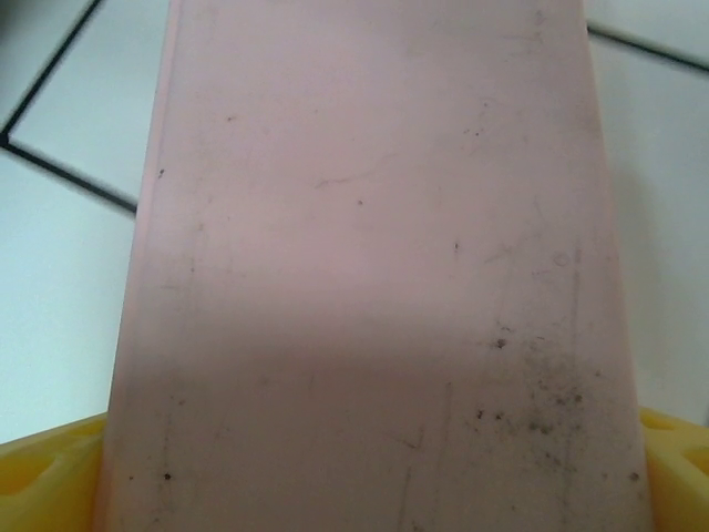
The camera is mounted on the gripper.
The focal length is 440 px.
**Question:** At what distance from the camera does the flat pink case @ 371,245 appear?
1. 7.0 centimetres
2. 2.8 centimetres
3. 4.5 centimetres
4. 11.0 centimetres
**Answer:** 1.

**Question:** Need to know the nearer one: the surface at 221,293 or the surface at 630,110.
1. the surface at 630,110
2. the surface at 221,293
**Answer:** 2.

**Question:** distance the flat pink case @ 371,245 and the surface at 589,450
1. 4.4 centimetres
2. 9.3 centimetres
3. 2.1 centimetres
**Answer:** 1.

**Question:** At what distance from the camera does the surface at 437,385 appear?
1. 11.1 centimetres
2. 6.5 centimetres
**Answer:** 2.

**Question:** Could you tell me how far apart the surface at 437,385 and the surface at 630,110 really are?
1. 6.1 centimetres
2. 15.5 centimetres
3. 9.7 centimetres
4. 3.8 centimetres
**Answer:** 3.

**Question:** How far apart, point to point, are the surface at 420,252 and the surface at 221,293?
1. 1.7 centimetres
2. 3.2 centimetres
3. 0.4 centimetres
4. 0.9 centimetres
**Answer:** 2.

